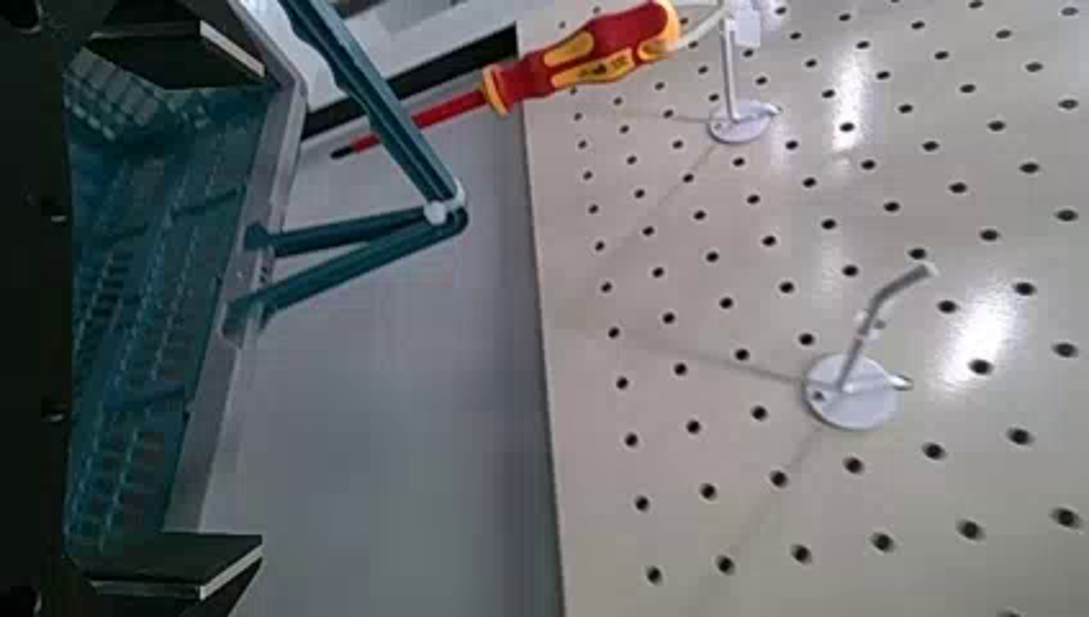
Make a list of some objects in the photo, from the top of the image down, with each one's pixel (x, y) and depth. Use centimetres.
red yellow screwdriver: [615, 44]; 26.2 cm
teal plastic basket: [160, 178]; 33.6 cm
white pegboard: [689, 281]; 28.6 cm
white metal hook: [851, 389]; 23.1 cm

